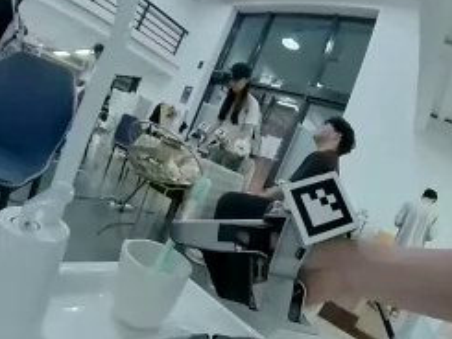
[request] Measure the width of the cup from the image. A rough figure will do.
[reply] Best guess: 7 centimetres.
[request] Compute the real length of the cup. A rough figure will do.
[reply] I'd put the cup at 10 centimetres.
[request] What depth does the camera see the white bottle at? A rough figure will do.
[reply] Roughly 17 centimetres.
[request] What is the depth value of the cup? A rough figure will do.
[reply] It's roughly 27 centimetres from the lens.
